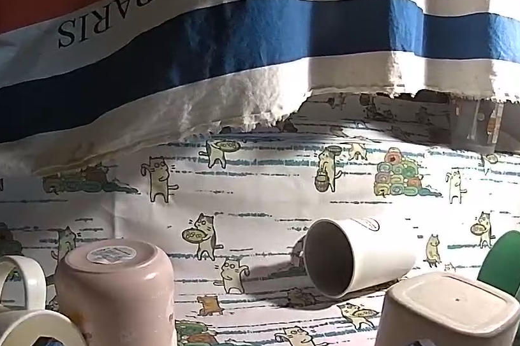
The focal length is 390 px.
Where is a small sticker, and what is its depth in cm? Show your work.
Position in the image: (111, 254)
Opposite edges: (86, 256), (136, 253)
Size in the image = √((136 - 86)² + (256 - 253)²) = 50 px
Physical size ≈ 3.5 cm
Depth = focal length · physical size / size in the image = 390 · 3.5 / 50 = 27.3 cm
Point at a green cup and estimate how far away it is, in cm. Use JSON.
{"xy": [519, 263], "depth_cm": 29.7}
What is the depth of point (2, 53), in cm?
34.3
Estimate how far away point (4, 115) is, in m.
0.337
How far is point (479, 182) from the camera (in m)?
0.484
